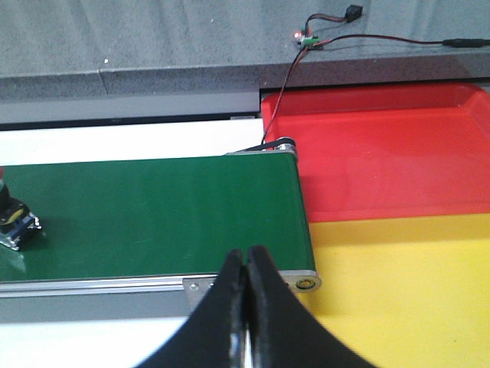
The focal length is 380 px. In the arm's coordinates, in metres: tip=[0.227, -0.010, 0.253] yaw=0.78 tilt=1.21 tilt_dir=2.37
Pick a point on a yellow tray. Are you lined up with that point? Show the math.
Yellow tray: at (403, 294)
Spot straight below the gripper: below the image
Error right in the image: about 0.132 m
Error up in the image: about 0.127 m
Image right, in the arm's axes = (cos(yaw), sin(yaw)) = (cos(0.78), sin(0.78)) = (0.711, 0.703)
Image up, in the arm's axes = (-sin(yaw), cos(yaw)) = (-0.703, 0.711)
Move = error right * image right + error up * image up = 0.132 * (0.711, 0.703) + 0.127 * (-0.703, 0.711) = (0.005, 0.183) m
New position = tip + move = (0.227, -0.010) + (0.005, 0.183) = (0.232, 0.173) m
Length of the move = sqrt(0.005^2 + 0.183^2) = 0.183 m
Lined up (within 0.02 m)? 0.183 >= 0.02, so no
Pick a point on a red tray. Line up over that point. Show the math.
Red tray: at (400, 149)
Spot straight below the gripper: below the image
Error right in the image: about 0.191 m
Error up in the image: about 0.334 m
Image right, in the arm's axes = (cos(yaw), sin(yaw)) = (cos(0.78), sin(0.78)) = (0.711, 0.703)
Image up, in the arm's axes = (-sin(yaw), cos(yaw)) = (-0.703, 0.711)
Move = error right * image right + error up * image up = 0.191 * (0.711, 0.703) + 0.334 * (-0.703, 0.711) = (-0.099, 0.372) m
New position = tip + move = (0.227, -0.010) + (-0.099, 0.372) = (0.128, 0.362) m
Length of the move = sqrt((-0.099)^2 + 0.372^2) = 0.385 m
Already lined up (within 0.02 m)? 0.385 >= 0.02, so no
